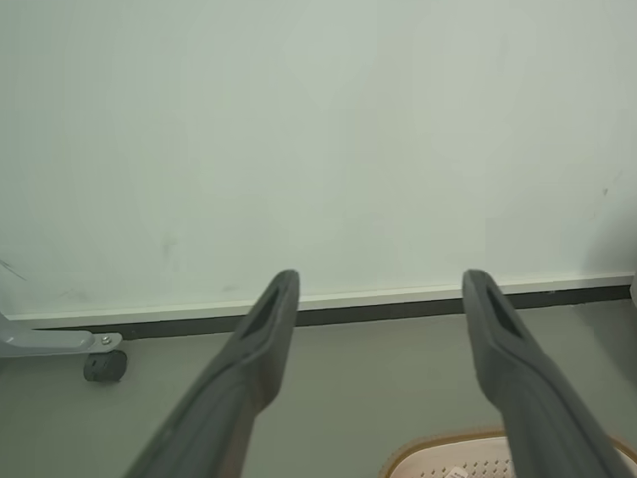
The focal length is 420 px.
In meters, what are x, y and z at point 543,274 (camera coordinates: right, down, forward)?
(0.430, 0.065, 0.724)

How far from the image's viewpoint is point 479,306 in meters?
0.09

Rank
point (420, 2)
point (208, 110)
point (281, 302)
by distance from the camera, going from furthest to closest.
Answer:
point (208, 110)
point (420, 2)
point (281, 302)

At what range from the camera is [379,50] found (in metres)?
0.56

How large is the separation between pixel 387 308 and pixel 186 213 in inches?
15.26

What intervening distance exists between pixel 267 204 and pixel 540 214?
46.4 centimetres

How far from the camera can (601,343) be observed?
2.182ft

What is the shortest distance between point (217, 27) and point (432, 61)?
28.5 cm

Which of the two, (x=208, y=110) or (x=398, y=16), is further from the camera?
(x=208, y=110)

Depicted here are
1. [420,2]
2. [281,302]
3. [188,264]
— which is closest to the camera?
[281,302]

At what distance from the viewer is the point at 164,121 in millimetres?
609

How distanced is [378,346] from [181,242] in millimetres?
377

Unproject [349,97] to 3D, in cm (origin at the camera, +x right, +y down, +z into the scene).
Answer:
(4.6, -19.9, 58.9)

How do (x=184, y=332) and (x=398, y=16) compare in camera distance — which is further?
(x=184, y=332)

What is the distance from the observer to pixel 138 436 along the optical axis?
0.61m

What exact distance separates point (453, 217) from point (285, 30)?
37.5cm

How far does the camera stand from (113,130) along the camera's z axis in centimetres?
61.6

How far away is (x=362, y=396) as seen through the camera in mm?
634

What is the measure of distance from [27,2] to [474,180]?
25.27 inches

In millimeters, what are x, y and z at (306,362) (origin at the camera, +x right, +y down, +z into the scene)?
(-20, 214, 704)

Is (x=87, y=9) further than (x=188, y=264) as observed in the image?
No

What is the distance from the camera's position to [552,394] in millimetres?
65

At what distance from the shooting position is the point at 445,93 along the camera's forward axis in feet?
1.91
